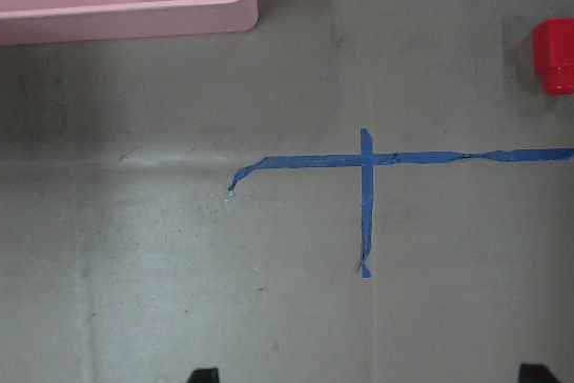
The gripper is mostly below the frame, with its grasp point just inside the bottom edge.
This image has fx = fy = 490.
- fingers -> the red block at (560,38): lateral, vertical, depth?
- Move the gripper 0.17 m right, 0.16 m up and 0.24 m forward.
